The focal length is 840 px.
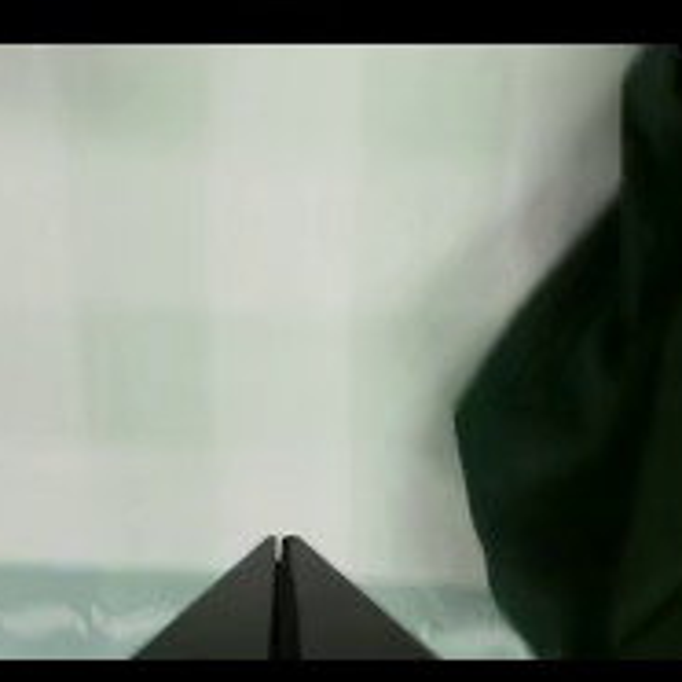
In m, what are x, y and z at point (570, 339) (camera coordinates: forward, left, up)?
(0.257, -0.068, 0.000)

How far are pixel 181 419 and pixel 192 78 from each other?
101 mm

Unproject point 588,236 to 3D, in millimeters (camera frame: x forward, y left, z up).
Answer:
(252, -71, 30)

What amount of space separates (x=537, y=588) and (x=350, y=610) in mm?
128

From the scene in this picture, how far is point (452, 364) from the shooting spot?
260mm

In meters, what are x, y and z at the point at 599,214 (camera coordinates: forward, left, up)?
(0.251, -0.073, 0.036)

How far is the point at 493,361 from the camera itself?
25.9 centimetres

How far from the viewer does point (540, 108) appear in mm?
242

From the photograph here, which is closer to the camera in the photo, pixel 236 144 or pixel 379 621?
pixel 379 621

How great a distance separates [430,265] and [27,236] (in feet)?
0.39

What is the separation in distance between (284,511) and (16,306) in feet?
0.35

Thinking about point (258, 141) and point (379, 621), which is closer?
point (379, 621)

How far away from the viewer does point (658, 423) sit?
24.1 centimetres

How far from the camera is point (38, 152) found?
240 mm

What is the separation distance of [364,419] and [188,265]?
0.07 m

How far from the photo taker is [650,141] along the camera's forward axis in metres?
0.24

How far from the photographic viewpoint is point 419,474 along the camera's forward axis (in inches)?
10.54

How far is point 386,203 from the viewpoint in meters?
0.25

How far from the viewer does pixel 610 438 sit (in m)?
0.25

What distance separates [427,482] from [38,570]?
0.438 feet
